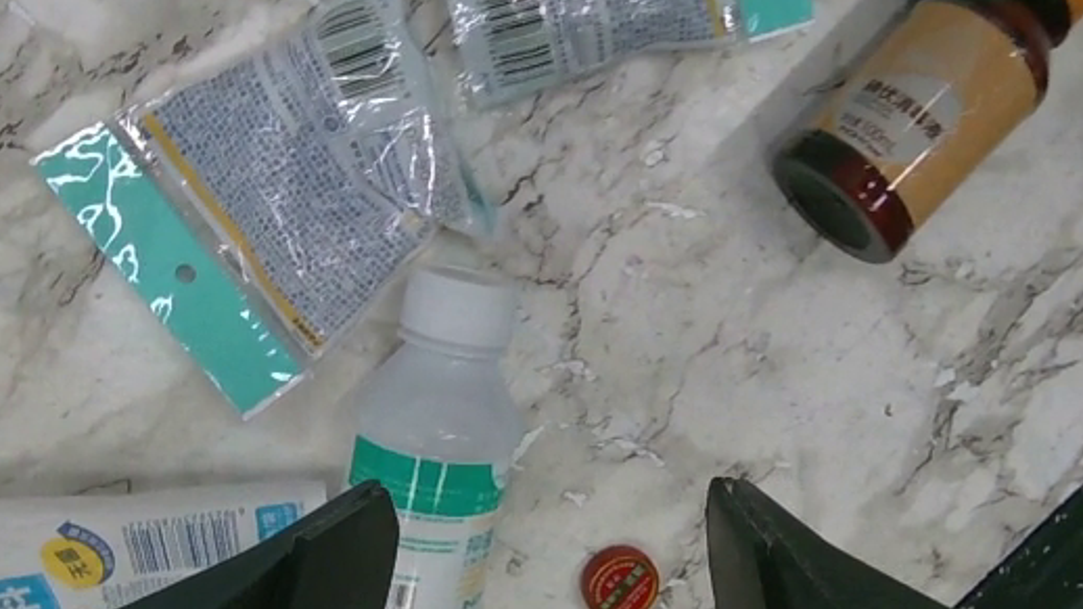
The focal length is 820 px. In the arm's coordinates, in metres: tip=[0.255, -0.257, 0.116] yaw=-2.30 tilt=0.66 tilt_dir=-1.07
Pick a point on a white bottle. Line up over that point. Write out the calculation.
White bottle: at (435, 467)
Going straight down, the gripper lands at: (494, 405)
Offset right in the image ≈ -0.015 m
Offset up in the image ≈ -0.013 m
Image right, in the arm's axes = (cos(yaw), sin(yaw)) = (cos(-2.30), sin(-2.30)) = (-0.666, -0.746)
Image up, in the arm's axes = (-sin(yaw), cos(yaw)) = (0.746, -0.666)
Move = offset right · image right + offset up · image up = -0.015 · (-0.666, -0.746) + (-0.013) · (0.746, -0.666) = (0.000, 0.020) m
Goal = tip + move = (0.255, -0.257) + (0.000, 0.020) = (0.255, -0.237) m
Length of the move = √(0.000² + 0.020²) = 0.02000 m
Lined up already (within 0.02 m)? 0.02000 ≥ 0.02, so no
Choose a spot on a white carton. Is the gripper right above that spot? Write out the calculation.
White carton: at (122, 555)
Going straight down, the gripper lands at: (494, 405)
Offset right in the image ≈ -0.096 m
Offset up in the image ≈ -0.041 m
Image right, in the arm's axes = (cos(yaw), sin(yaw)) = (cos(-2.30), sin(-2.30)) = (-0.666, -0.746)
Image up, in the arm's axes = (-sin(yaw), cos(yaw)) = (0.746, -0.666)
Move = offset right · image right + offset up · image up = -0.096 · (-0.666, -0.746) + (-0.041) · (0.746, -0.666) = (0.033, 0.099) m
Goal = tip + move = (0.255, -0.257) + (0.033, 0.099) = (0.288, -0.158) m
Length of the move = √(0.033² + 0.099²) = 0.104 m
Lined up (within 0.02 m)? 0.104 ≥ 0.02, so no
